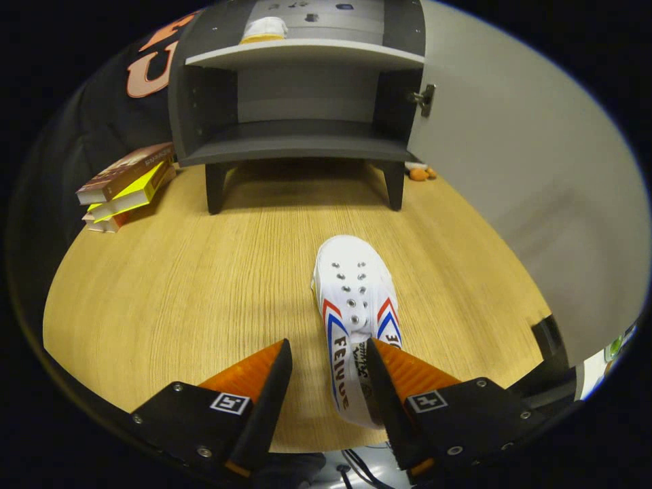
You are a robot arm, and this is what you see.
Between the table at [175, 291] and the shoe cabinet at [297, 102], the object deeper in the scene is the shoe cabinet.
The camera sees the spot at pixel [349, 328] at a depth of 164 mm.
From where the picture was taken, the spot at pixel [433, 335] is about 194 mm away.
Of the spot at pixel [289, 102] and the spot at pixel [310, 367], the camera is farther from the spot at pixel [289, 102].
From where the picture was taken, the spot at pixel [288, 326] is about 198 mm away.
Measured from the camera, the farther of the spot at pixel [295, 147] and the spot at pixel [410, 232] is the spot at pixel [410, 232].
